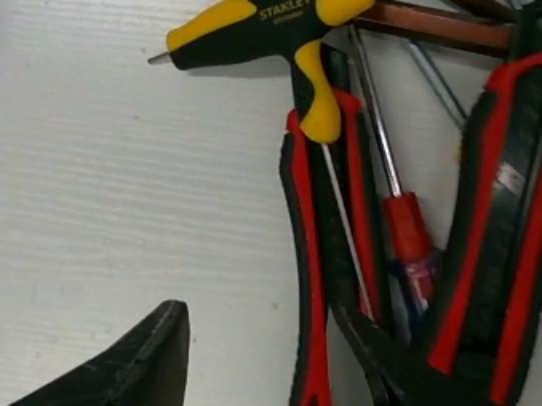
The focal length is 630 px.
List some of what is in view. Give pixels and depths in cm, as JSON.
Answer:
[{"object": "yellow-and-black T-handle key", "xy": [285, 7], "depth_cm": 20.3}, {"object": "brown L-shaped hex key", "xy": [453, 26], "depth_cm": 20.8}]

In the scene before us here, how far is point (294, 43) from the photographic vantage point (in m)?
0.206

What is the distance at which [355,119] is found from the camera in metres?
0.218

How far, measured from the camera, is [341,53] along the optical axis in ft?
0.717

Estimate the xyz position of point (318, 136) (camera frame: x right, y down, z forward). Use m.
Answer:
(0.016, -0.022, 0.209)

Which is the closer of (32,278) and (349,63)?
(349,63)

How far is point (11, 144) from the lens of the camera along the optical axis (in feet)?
0.830

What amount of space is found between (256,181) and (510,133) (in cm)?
9.2

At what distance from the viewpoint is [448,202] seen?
229 millimetres

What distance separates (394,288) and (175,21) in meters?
0.129

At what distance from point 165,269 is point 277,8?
108mm

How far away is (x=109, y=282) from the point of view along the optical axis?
25.3 cm

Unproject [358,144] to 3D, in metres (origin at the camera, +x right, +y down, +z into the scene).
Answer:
(0.030, -0.020, 0.219)

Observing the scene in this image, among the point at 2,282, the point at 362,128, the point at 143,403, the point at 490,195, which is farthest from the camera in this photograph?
the point at 2,282

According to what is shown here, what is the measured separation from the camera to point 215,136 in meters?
0.241

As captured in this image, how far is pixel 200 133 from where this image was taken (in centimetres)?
24.1

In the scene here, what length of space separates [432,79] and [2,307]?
0.639 ft

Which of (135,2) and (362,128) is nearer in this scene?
(362,128)
